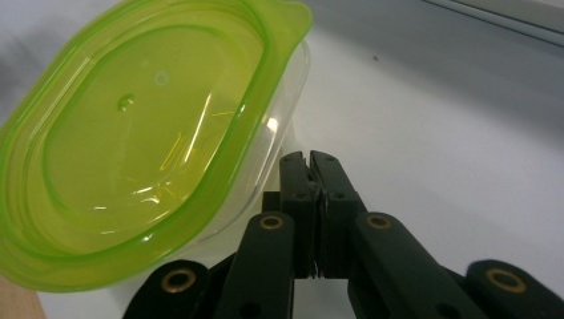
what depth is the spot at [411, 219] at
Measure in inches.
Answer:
Its depth is about 4.4 inches.
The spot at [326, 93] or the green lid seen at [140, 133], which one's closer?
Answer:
Looks like the spot at [326, 93].
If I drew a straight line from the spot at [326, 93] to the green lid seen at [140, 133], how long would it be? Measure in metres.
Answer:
Roughly 0.110 metres in a straight line.
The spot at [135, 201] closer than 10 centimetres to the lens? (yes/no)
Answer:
no
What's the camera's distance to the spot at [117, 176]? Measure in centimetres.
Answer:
16.2 centimetres.
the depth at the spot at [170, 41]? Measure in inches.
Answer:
Around 7.6 inches.
